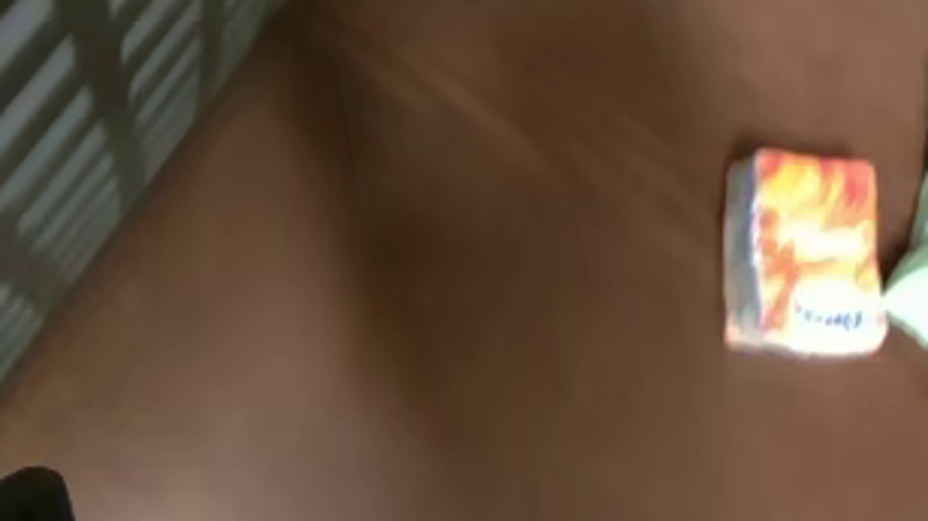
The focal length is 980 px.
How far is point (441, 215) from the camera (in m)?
0.364
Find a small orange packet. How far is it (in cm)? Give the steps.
Location: (802, 197)
Edge pixels: (804, 155), (804, 353)
Apparent size = 353 - 155 = 198 px
Actual size ~ 7.5 cm
Depth = focal length * actual size / apparent size = 980 * 7.5 / 198 = 37.1 cm
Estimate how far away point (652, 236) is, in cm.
38.2
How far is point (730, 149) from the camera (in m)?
0.402
